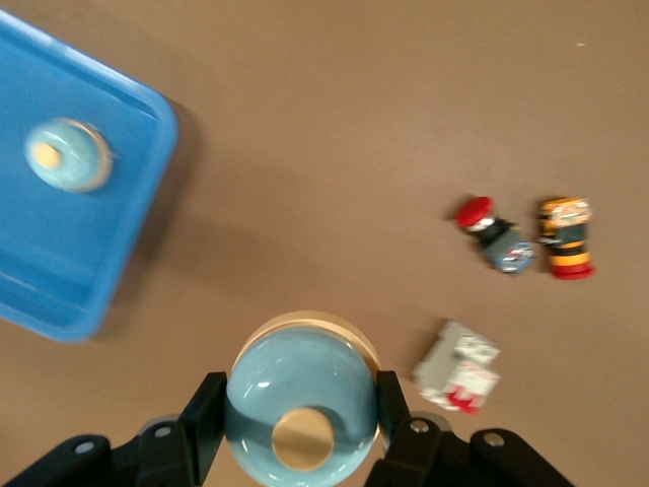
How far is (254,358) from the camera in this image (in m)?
0.139

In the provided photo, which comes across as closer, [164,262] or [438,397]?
[438,397]

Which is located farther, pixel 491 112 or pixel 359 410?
pixel 491 112

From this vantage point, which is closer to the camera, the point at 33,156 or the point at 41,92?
the point at 33,156

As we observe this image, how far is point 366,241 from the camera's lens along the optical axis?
398mm

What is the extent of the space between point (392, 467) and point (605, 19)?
1.449 feet

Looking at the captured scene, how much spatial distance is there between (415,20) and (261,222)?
23.7 centimetres

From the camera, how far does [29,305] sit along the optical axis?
0.392m

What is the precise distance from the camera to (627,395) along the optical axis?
1.435 ft

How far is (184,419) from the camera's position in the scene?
11.9 centimetres

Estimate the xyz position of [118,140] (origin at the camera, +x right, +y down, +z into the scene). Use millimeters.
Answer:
(-199, -100, 371)

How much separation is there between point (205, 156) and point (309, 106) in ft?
0.366

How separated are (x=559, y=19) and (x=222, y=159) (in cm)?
33.8

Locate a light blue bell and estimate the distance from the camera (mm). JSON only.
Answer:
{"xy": [301, 401], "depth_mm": 129}

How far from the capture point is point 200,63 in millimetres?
360

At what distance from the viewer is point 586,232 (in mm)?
399

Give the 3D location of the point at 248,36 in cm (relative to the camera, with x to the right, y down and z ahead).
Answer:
(-7.1, -19.1, 35.6)

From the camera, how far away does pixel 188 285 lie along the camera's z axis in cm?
40.6
